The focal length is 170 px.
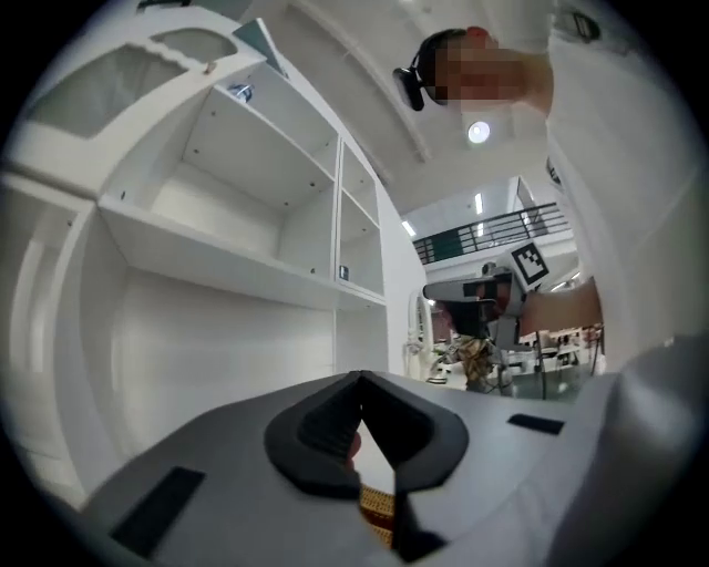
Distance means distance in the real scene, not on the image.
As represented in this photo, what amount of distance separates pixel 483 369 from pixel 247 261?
156.6cm

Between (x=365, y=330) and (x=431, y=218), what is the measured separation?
17.888 feet

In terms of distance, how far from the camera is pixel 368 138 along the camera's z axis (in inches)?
141.25

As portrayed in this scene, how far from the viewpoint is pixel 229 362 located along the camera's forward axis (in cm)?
35.9

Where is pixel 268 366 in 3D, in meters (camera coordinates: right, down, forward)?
(-0.266, 0.247, 0.447)

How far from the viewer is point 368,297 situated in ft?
1.60

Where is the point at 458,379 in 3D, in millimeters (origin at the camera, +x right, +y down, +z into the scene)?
(794, 735, 1081)

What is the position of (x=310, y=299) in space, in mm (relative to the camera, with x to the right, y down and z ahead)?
(-130, 42, 472)

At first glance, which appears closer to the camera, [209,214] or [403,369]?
[209,214]

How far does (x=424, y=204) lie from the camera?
14.380 feet

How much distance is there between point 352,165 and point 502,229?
4.54m

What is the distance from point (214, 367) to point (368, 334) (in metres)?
0.50

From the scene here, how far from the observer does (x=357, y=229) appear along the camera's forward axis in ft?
2.21

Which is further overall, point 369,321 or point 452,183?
point 452,183

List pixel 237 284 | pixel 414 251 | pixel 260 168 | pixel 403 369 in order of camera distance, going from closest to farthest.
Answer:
pixel 237 284
pixel 260 168
pixel 403 369
pixel 414 251

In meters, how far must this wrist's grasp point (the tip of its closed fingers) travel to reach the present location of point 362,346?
0.53

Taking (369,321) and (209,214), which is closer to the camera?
(209,214)

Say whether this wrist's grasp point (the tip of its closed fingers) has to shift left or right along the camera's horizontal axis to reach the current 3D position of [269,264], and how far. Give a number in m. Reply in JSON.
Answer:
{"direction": "left", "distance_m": 0.139}

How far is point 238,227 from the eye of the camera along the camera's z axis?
1.358 feet

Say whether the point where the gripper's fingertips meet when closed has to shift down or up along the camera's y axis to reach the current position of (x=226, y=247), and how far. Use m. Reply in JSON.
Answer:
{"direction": "up", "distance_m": 0.103}

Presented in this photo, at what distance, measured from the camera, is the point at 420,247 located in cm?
442.9

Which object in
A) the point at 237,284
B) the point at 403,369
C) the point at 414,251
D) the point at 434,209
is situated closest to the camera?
the point at 237,284

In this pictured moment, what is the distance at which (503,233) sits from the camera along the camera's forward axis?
3.24m

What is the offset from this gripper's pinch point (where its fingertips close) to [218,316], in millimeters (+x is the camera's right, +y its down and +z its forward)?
(-364, 28, 251)

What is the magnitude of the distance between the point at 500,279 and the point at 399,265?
1.34 meters

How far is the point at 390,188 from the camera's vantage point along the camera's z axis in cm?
480.3

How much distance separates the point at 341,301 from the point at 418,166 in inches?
213.37
